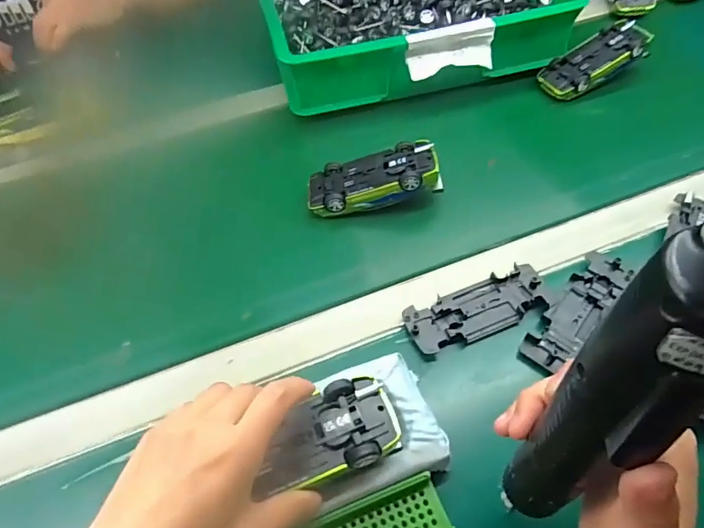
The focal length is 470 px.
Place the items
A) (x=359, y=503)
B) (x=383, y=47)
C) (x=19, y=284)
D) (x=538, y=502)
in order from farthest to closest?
(x=383, y=47) → (x=19, y=284) → (x=359, y=503) → (x=538, y=502)

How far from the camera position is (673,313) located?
0.132 m

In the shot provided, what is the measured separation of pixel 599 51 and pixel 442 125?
0.210m

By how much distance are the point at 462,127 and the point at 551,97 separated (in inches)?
4.76

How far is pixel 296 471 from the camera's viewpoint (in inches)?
11.27

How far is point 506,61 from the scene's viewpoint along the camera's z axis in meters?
0.567

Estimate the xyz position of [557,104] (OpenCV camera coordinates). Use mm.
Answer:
(246, -191, 568)

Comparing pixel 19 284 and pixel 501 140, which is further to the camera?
pixel 501 140

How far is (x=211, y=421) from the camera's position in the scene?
0.817 feet

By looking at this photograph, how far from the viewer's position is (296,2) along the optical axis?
600 mm

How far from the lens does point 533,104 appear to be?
56.2 cm

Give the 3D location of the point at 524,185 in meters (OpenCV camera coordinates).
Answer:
(0.182, -0.083, 0.502)

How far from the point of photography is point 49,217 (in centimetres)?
46.5

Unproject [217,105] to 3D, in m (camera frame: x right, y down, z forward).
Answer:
(-0.161, -0.190, 0.568)

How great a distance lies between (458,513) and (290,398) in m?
0.148

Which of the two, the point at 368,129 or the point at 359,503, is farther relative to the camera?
the point at 368,129

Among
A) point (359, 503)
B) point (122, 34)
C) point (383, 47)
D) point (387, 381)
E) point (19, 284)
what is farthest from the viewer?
point (122, 34)

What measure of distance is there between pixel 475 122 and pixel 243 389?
41.3 cm

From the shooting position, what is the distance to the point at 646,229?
1.460 feet

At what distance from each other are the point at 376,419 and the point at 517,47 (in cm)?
47.0

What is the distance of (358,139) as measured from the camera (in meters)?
0.562

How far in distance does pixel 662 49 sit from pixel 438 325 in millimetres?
602

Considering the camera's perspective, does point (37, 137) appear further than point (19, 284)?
Yes
